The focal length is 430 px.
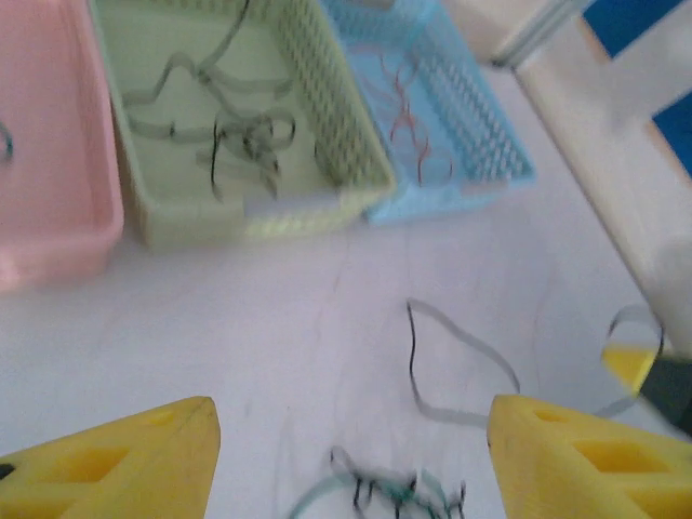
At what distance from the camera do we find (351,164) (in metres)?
0.414

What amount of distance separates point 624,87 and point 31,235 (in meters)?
0.785

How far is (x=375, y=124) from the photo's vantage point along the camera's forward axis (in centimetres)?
39.4

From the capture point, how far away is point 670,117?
0.612 meters

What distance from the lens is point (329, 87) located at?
43.2cm

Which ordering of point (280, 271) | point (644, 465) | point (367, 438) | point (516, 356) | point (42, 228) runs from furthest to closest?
point (516, 356)
point (280, 271)
point (367, 438)
point (42, 228)
point (644, 465)

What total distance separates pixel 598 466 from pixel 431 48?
1.986 ft

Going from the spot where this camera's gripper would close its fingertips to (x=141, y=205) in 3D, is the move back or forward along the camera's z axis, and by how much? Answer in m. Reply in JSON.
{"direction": "forward", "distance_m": 0.179}

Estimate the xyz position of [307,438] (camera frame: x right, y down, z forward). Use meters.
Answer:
(-0.030, 0.139, 0.328)

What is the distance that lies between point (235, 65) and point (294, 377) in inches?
13.02

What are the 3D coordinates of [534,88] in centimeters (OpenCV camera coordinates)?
(34.2, -31.0, 76.7)

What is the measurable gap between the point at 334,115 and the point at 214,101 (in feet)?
0.392

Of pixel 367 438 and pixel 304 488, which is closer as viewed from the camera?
pixel 304 488

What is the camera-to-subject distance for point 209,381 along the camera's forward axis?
0.313m

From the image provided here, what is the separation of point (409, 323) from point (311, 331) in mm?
105

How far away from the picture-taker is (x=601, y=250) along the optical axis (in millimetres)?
650

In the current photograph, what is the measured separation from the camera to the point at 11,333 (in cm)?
27.0

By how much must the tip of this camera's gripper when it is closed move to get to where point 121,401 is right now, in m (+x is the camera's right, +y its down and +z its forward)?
(-0.152, 0.061, 0.189)

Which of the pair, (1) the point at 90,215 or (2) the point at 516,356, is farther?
(2) the point at 516,356

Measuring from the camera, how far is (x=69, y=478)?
6.5cm

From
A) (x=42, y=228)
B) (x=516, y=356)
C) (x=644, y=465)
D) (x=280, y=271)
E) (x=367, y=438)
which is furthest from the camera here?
(x=516, y=356)

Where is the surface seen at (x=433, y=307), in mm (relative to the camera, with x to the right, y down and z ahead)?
(90, 51, 444)

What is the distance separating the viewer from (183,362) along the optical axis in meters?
0.310

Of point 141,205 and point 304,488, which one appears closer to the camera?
point 141,205

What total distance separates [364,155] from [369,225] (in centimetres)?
8.1

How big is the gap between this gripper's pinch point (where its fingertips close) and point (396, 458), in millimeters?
296

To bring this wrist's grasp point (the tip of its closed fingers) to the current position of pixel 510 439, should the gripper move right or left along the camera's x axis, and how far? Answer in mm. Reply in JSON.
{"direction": "right", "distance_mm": 30}
